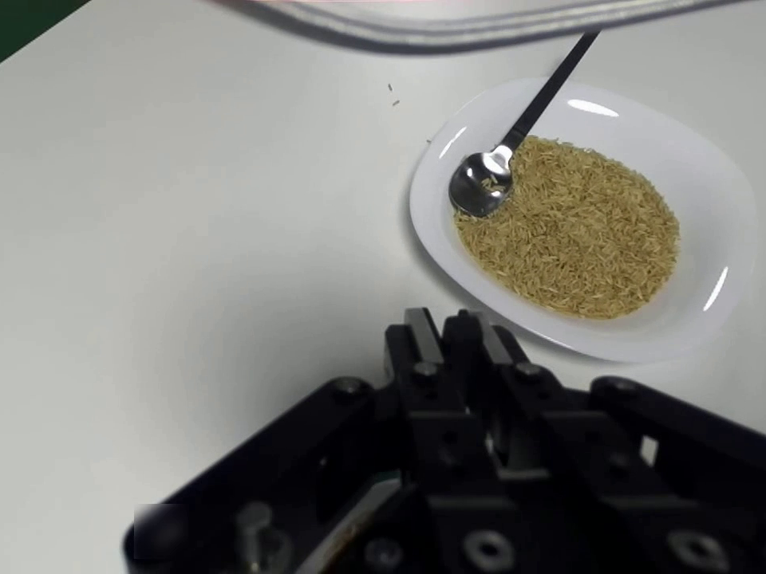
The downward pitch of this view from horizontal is 61°.
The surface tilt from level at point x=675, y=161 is 43°.
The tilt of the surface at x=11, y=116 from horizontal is 0°.
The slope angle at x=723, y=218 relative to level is 33°.
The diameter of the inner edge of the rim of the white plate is 20.7 cm.
